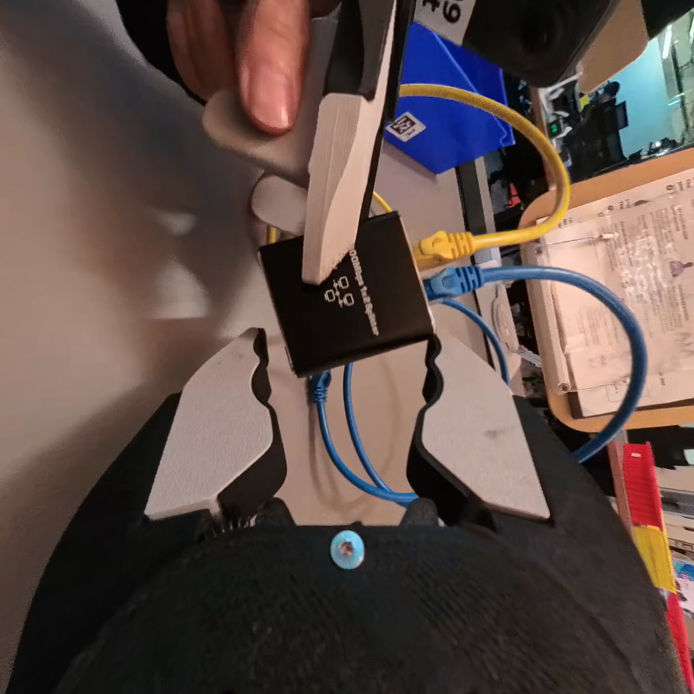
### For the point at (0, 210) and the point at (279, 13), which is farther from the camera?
The point at (0, 210).

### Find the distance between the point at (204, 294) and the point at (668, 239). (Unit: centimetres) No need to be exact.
54 centimetres.

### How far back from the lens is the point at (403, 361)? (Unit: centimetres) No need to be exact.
32 centimetres.

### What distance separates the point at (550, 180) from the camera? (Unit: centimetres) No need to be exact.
135 centimetres.

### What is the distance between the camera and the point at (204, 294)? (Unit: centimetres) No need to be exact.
18 centimetres.

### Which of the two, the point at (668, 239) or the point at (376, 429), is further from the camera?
The point at (668, 239).

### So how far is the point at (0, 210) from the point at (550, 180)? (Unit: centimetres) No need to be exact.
178 centimetres.

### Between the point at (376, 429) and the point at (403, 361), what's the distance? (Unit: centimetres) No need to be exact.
8 centimetres.

